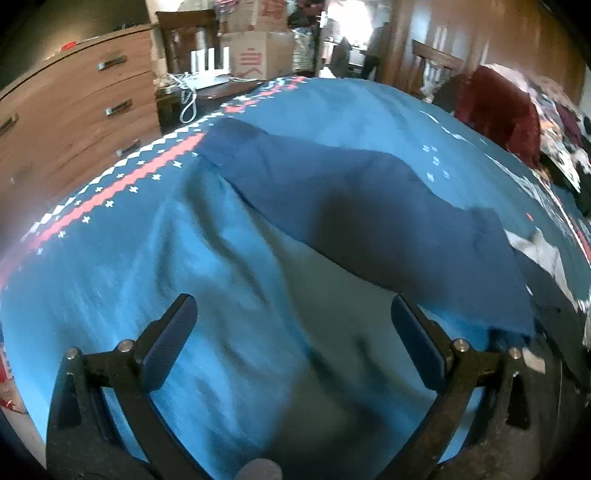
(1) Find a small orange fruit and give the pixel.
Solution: I can't answer that: there isn't a small orange fruit in the photo.
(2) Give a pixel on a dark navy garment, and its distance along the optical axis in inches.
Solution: (369, 222), 8 inches
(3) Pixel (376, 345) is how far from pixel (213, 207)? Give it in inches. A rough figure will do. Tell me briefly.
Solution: Best guess: 7 inches.
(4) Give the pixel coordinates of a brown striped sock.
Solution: I don't see any brown striped sock in this image.
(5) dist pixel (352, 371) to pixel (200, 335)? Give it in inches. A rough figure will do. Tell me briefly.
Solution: It's about 4 inches.
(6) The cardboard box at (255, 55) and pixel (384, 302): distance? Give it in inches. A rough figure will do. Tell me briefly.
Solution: Best guess: 53 inches.
